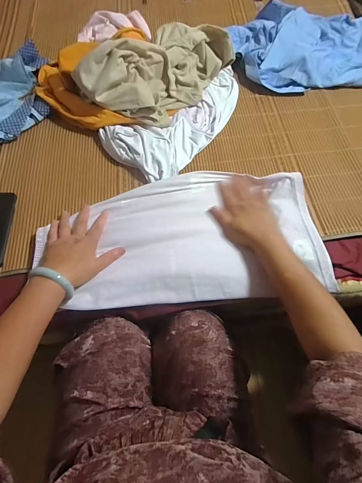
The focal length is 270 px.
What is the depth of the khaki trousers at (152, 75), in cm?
64.2
